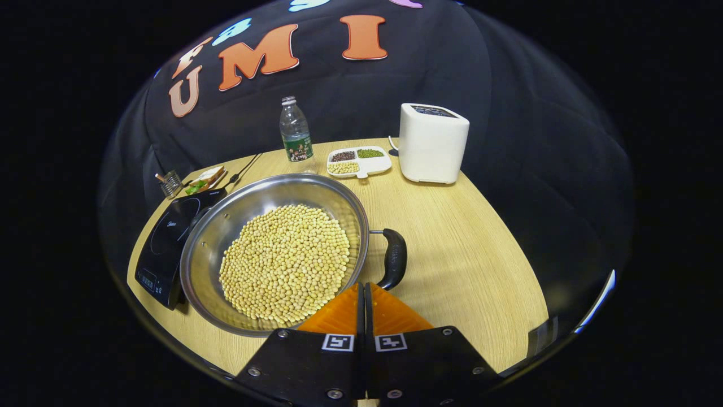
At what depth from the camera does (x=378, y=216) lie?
0.29 metres

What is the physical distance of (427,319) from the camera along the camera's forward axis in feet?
0.50

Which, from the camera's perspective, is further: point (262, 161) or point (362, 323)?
point (262, 161)

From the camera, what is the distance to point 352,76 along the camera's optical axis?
1.541ft

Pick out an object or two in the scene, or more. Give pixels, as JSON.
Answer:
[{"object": "cooktop", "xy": [164, 237]}]

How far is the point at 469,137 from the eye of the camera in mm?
598

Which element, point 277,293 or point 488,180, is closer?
point 277,293

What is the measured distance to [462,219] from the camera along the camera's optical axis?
0.27 m

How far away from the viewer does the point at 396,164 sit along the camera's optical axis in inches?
17.07

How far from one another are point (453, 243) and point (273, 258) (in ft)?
0.85

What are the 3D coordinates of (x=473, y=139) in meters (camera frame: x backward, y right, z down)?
(-0.600, 0.465, -0.323)

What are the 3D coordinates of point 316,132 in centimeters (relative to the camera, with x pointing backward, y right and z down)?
(-61.8, -17.8, -32.7)

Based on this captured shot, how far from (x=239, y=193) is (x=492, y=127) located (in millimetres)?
860

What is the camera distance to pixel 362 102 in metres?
0.54

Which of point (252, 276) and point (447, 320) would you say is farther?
point (252, 276)

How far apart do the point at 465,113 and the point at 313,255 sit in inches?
29.46

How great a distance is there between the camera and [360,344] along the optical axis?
65mm

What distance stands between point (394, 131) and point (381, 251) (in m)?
0.56
